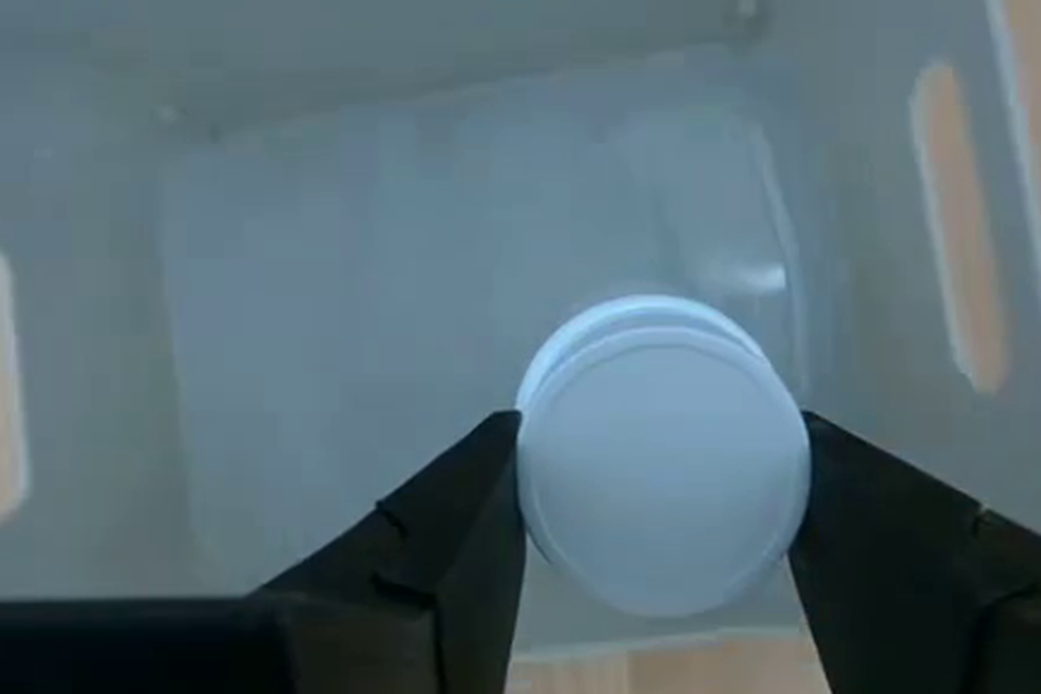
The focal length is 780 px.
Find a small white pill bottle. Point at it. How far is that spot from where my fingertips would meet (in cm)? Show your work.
Where the fingertips would meet: pixel (650, 442), depth ~ 10.9 cm
Small white pill bottle: pixel (659, 484), depth ~ 9.3 cm
Ahead = object depth - fingertip depth = 9.3 - 10.9 = -1.6 cm
Right of the fingertips ~ 0.0 cm
Down from the fingertips ~ 0.2 cm
Distance = sqrt(ahead**2 + right**2 + down**2) = sqrt((-1.6)**2 + 0.0**2 + 0.2**2) = 1.6 cm
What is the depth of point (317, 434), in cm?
20.5
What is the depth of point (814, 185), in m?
0.20
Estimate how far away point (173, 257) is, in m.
0.21
